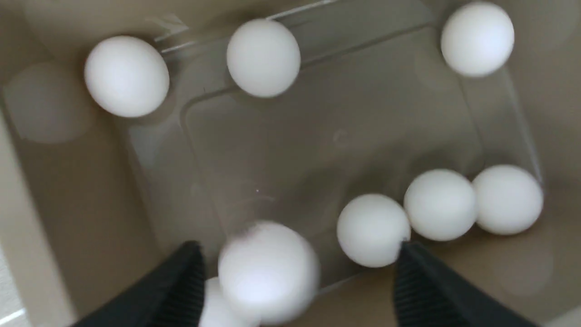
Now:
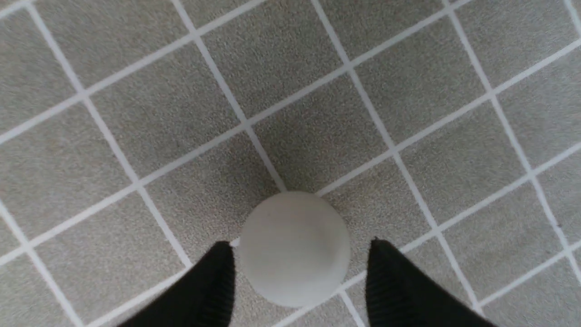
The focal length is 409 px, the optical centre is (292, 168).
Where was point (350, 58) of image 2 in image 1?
out of view
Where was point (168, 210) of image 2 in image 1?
out of view
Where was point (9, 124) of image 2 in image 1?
out of view
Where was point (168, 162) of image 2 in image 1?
out of view
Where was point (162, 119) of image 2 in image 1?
out of view
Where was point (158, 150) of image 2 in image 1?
out of view
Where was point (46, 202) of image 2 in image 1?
out of view
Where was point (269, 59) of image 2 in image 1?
out of view
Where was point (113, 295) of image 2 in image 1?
out of view
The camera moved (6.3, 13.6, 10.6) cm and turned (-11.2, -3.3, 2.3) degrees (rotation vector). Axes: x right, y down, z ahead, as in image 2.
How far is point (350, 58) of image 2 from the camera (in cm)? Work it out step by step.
Match in image 1: out of view, so can't triangulate
Estimated depth ~ 16.5 cm
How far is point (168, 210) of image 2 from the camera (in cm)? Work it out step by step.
Match in image 1: out of view, so can't triangulate
Estimated depth ~ 16.0 cm
